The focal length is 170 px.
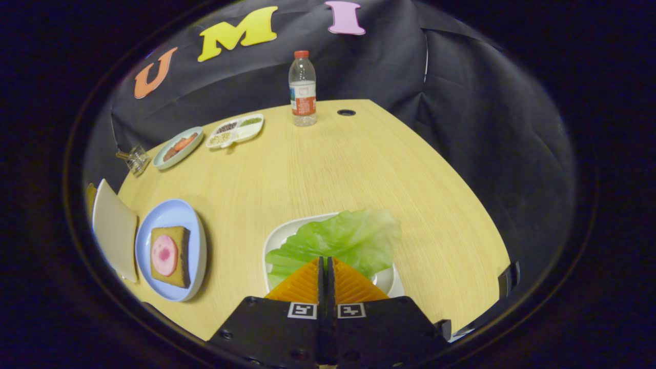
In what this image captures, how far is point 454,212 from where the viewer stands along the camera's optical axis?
22.7cm

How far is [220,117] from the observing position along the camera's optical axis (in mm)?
542

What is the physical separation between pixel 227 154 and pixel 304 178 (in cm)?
22.3

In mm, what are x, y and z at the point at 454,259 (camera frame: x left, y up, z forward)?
(-180, -119, 169)

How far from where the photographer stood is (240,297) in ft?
0.441

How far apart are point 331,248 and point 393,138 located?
0.340m

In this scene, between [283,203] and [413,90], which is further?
[413,90]

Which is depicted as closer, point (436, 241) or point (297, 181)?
point (436, 241)

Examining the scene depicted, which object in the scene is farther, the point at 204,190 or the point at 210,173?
the point at 210,173

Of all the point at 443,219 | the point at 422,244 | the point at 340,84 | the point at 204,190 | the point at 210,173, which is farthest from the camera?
the point at 340,84

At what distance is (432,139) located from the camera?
0.687 meters

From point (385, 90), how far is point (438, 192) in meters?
0.679

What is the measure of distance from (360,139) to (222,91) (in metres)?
0.641

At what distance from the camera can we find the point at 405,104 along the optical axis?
70.7cm

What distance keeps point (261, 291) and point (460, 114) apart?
2.853ft

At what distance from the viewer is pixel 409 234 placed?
203 millimetres

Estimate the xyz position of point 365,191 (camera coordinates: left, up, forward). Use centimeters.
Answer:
(-5.2, -0.5, 25.8)

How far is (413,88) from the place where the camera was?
2.017 ft

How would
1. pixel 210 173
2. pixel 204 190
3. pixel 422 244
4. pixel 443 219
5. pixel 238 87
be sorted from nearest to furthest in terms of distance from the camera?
pixel 422 244 < pixel 443 219 < pixel 204 190 < pixel 210 173 < pixel 238 87

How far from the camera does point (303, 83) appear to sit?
28.8cm

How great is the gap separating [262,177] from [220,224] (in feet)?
0.403

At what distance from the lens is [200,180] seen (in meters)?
0.269

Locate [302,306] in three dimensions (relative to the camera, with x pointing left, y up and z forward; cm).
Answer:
(1.5, -6.8, 6.0)
